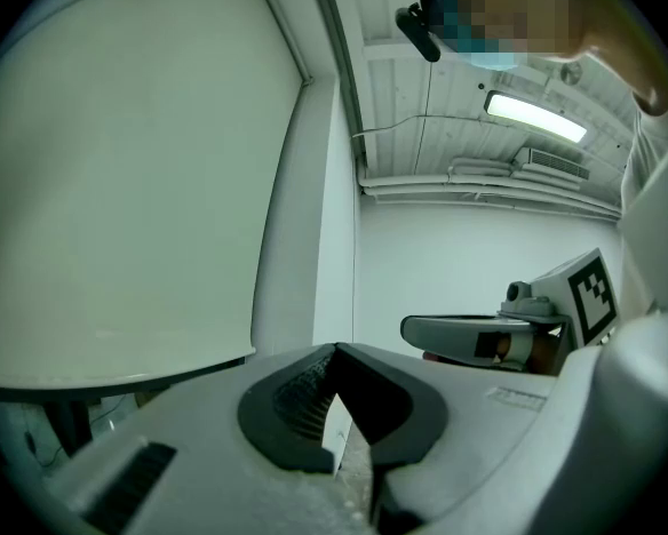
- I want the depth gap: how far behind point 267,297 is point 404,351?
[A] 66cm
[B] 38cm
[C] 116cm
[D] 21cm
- C
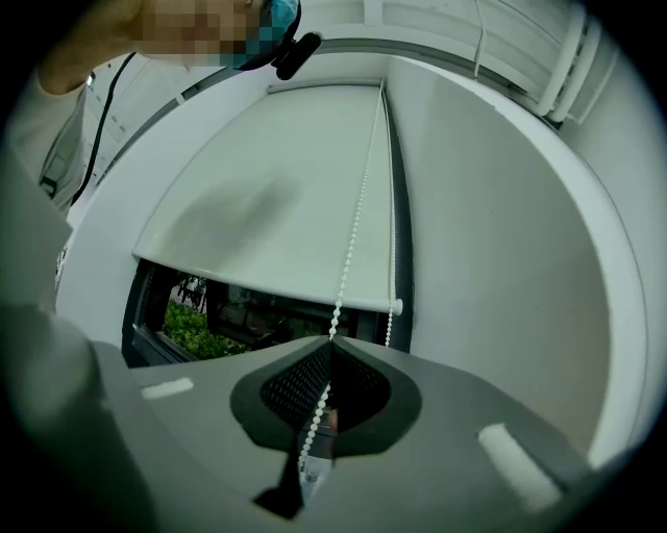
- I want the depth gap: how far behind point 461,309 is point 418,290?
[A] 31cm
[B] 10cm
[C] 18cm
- B
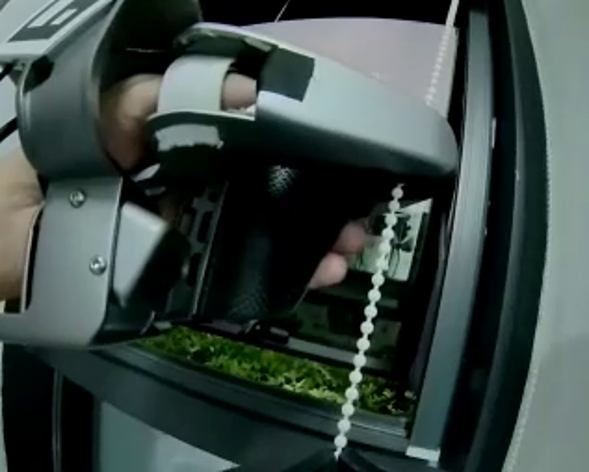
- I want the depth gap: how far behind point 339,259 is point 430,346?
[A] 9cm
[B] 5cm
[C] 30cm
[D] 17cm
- A
